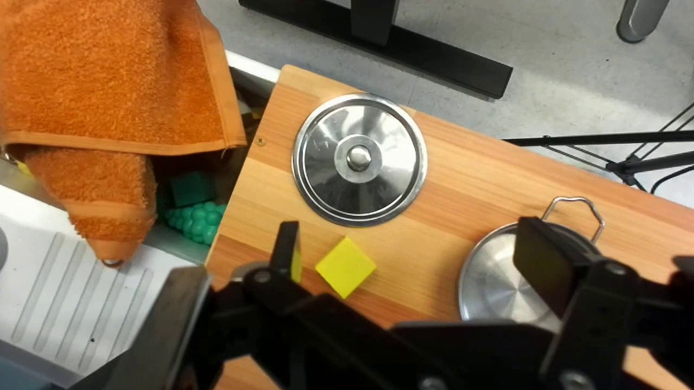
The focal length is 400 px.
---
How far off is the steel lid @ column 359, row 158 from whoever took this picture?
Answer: approximately 31.0 cm
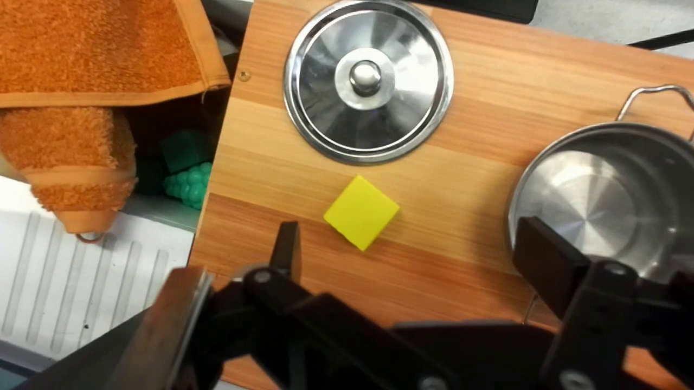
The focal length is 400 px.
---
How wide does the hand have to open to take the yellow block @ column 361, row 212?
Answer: approximately 3.3 cm
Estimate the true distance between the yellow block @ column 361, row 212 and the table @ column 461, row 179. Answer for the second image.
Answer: approximately 7.0 cm
